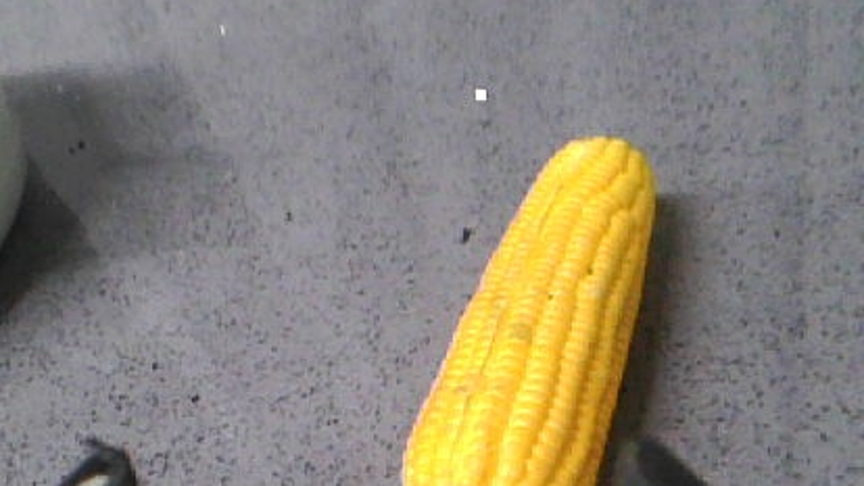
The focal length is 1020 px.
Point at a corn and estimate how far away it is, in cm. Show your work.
Pixel: (504, 451)
Edges: (461, 319), (620, 377)
Apparent size = √((620 − 461)² + (377 − 319)²) = 169 px
Actual size ≈ 4.8 cm
Distance = focal length × actual size ÷ apparent size = 1020 × 4.8 ÷ 169 = 29.0 cm
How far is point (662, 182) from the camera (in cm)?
39.0
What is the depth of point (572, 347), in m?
0.29
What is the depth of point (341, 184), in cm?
44.1
